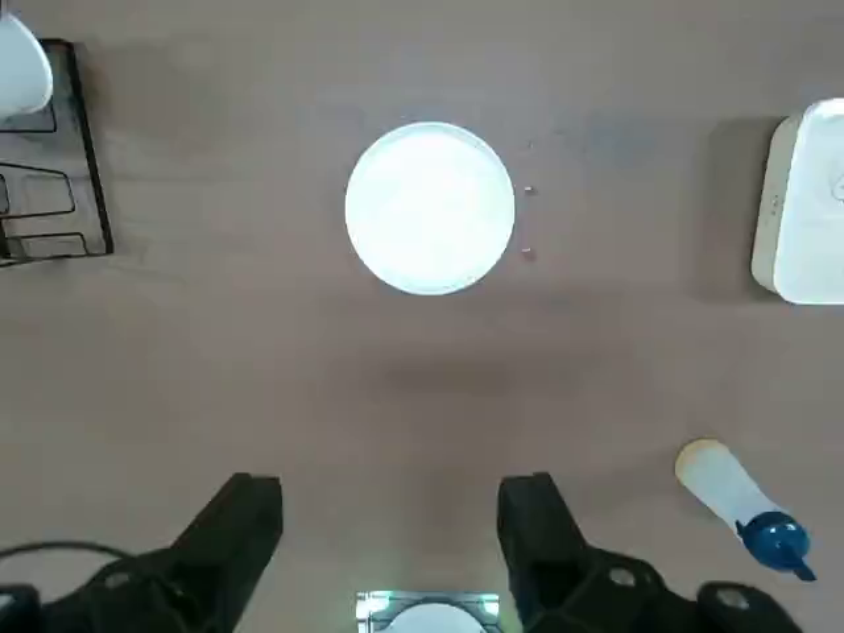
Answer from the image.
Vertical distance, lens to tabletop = 58.4 cm
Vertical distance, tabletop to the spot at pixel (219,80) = 0.0 cm
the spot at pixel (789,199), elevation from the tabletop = 6.4 cm
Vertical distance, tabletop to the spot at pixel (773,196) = 3.6 cm
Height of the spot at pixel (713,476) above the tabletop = 5.9 cm
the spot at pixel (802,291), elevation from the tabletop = 6.2 cm
